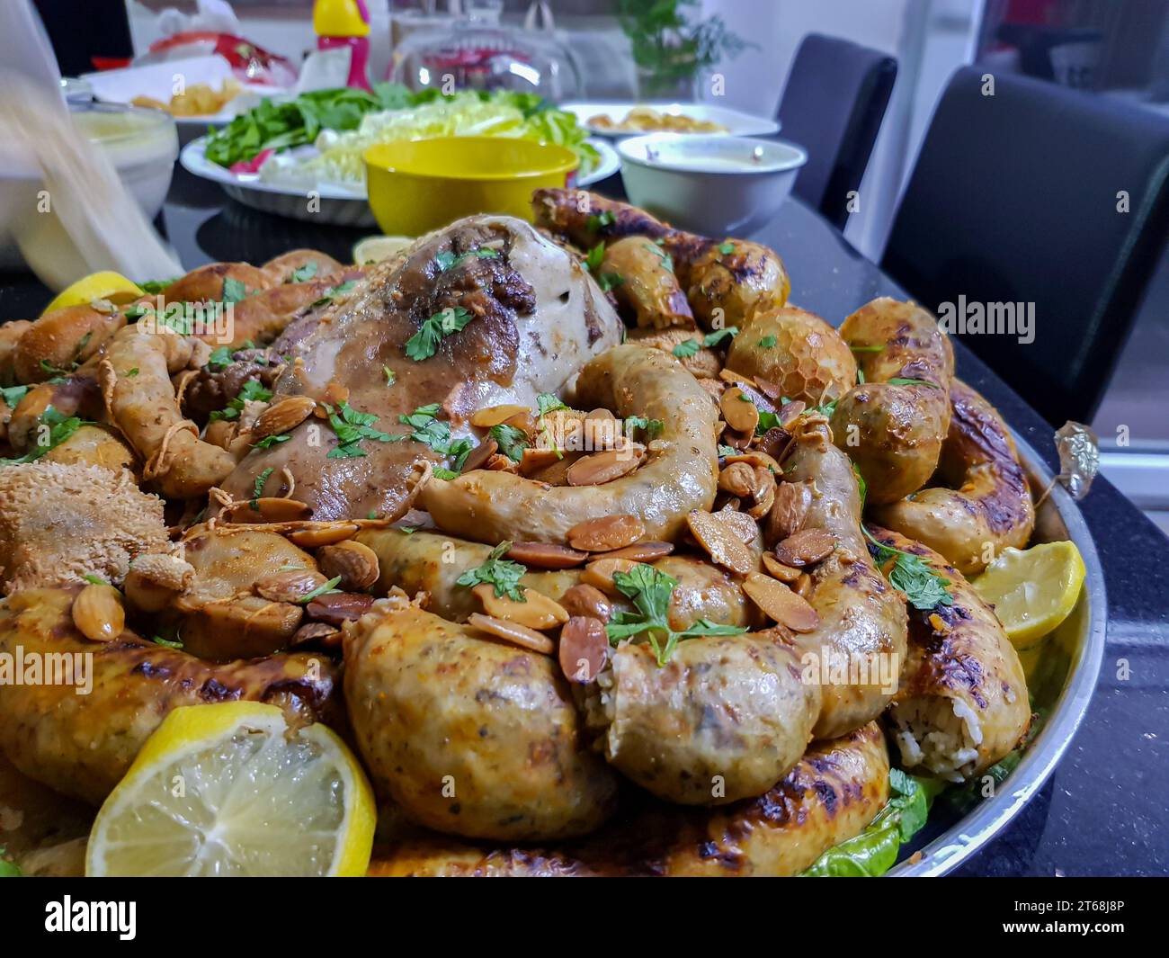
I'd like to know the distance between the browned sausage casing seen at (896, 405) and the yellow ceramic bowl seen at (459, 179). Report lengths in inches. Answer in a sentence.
It's about 12.8 inches.
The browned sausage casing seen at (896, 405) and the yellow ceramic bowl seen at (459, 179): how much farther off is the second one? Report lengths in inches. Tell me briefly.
Around 9.3 inches, I think.
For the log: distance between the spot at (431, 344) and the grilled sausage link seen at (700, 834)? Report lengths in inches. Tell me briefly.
Around 8.1 inches.
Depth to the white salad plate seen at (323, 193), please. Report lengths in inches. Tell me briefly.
Around 32.3 inches.
